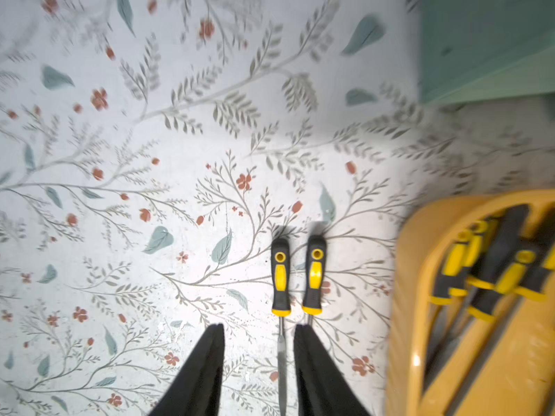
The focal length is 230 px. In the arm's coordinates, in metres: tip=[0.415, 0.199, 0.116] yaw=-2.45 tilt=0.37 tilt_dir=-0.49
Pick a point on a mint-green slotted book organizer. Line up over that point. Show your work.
Mint-green slotted book organizer: pixel (500, 48)
Where the gripper would land: (280, 255)
Gap right in the picture ~ 0.104 m
Gap up in the picture ~ 0.116 m
Picture right, in the arm's axes = (cos(yaw), sin(yaw)) = (cos(-2.45), sin(-2.45)) = (-0.770, -0.638)
Picture up, in the arm's axes = (-sin(yaw), cos(yaw)) = (0.638, -0.770)
Move = gap right * picture right + gap up * picture up = 0.104 * (-0.770, -0.638) + 0.116 * (0.638, -0.770) = (-0.006, -0.156) m
New position = tip + move = (0.415, 0.199) + (-0.006, -0.156) = (0.409, 0.043) m
Distance to move = sqrt((-0.006)**2 + (-0.156)**2) = 0.156 m
Lined up before moving (within 0.02 m)? 0.156 >= 0.02, so no
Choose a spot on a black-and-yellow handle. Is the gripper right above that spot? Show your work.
Black-and-yellow handle: pixel (315, 266)
Where the gripper would land: (280, 255)
Gap right in the picture ~ 0.028 m
Gap up in the picture ~ -0.006 m
Picture right, in the arm's axes = (cos(yaw), sin(yaw)) = (cos(-2.45), sin(-2.45)) = (-0.770, -0.638)
Picture up, in the arm's axes = (-sin(yaw), cos(yaw)) = (0.638, -0.770)
Move = gap right * picture right + gap up * picture up = 0.028 * (-0.770, -0.638) + (-0.006) * (0.638, -0.770) = (-0.025, -0.013) m
New position = tip + move = (0.415, 0.199) + (-0.025, -0.013) = (0.390, 0.186) m
Distance to move = sqrt((-0.025)**2 + (-0.013)**2) = 0.028 m
Lined up (within 0.02 m)? 0.028 >= 0.02, so no
